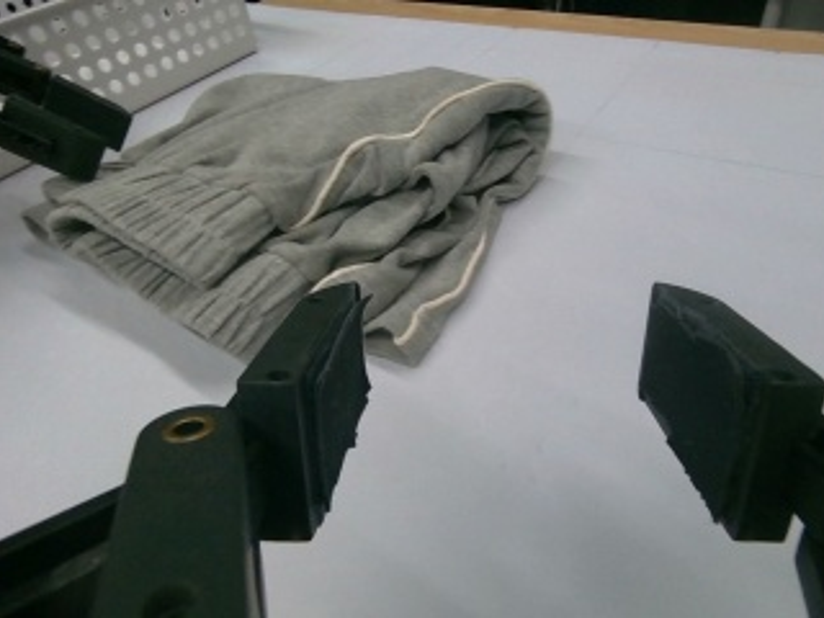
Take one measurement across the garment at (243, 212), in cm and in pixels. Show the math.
Physical span ≈ 24.9 cm
Edges: (27, 209), (500, 217)
Apparent span = √((500 − 27)² + (217 − 209)²) = 473 px
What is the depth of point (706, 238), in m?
0.248
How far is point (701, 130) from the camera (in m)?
0.315
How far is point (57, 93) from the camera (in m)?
0.281
